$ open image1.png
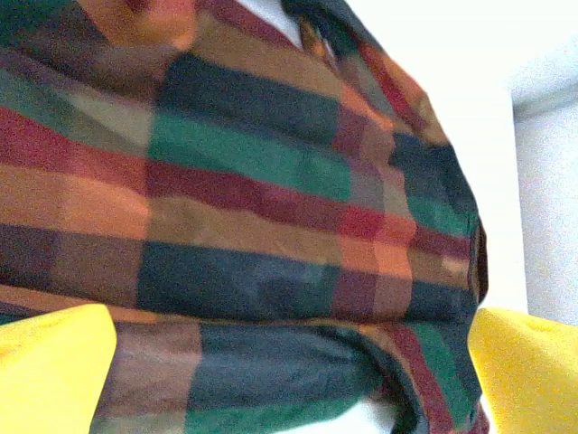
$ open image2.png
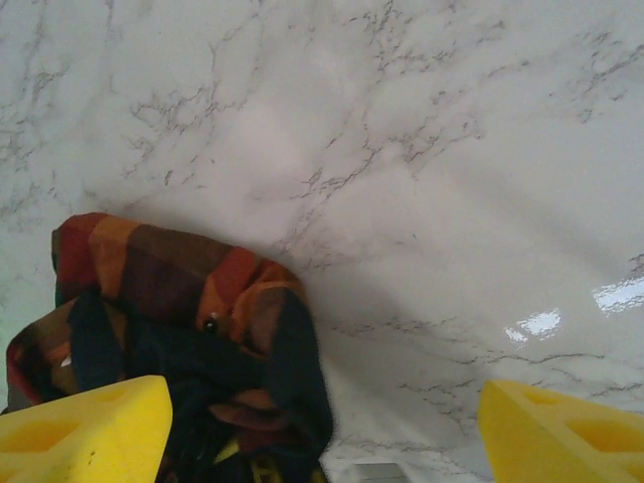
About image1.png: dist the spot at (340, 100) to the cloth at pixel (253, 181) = 16 cm
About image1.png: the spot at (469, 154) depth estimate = 59 cm
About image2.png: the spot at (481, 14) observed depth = 20 cm
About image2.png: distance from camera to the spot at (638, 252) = 20 cm
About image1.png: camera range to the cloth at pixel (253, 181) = 30 cm
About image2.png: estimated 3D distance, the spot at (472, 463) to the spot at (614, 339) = 13 cm
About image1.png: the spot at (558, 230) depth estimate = 66 cm
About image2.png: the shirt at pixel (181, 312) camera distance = 28 cm
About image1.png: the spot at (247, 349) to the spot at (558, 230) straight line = 67 cm
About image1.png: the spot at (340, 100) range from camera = 40 cm
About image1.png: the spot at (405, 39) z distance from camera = 53 cm
